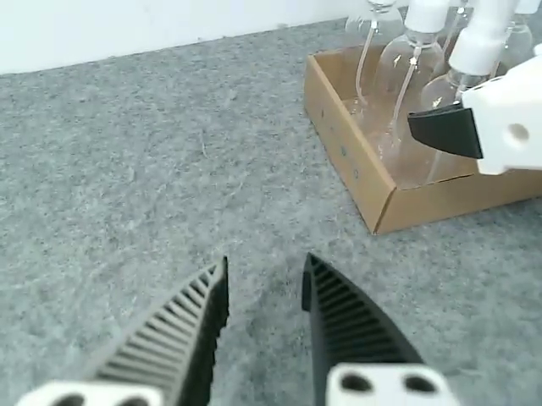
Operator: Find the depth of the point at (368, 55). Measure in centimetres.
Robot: approximately 32 centimetres
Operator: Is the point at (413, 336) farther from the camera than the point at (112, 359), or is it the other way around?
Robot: the point at (413, 336)
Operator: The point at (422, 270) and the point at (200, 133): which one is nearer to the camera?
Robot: the point at (422, 270)
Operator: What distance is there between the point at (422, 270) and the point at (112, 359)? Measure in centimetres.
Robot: approximately 23 centimetres
